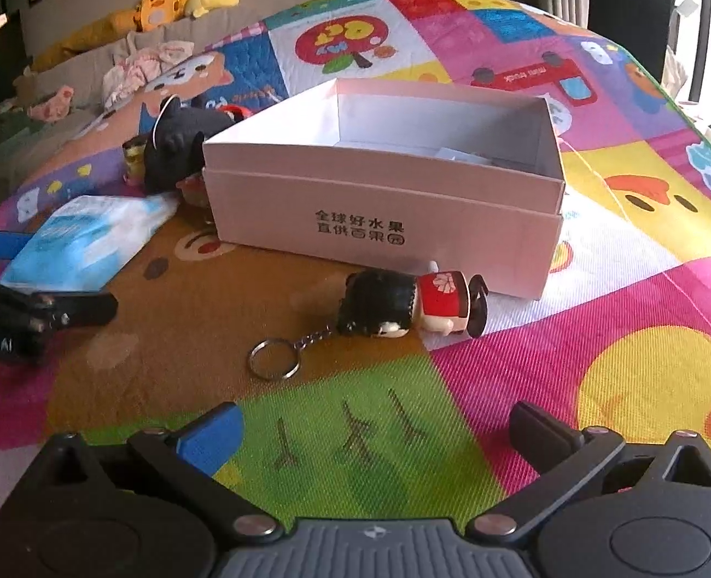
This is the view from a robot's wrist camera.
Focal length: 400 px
nearer the camera? point (485, 487) or point (648, 144)
Answer: point (485, 487)
What's the range from the camera to point (309, 1)?
Answer: 57.3 cm
Straight-line distance, the open pink box @ (385, 212) to point (648, 144)?
Answer: 39.9 cm
please estimate depth for the play mat @ (642, 289)
Answer: 19.4 cm
What's the spatial distance between the play mat @ (642, 289) and the doll keychain @ (407, 305)?
Answer: 14.7 cm
Not the pixel distance, the real one: how far is point (167, 27) from point (485, 487)?
Answer: 170.4 cm
What's the distance to the open pink box @ (385, 212) from the camera position?
Answer: 19.6 cm
Please give distance of point (695, 504) from point (661, 461).
Answer: 2.0 cm
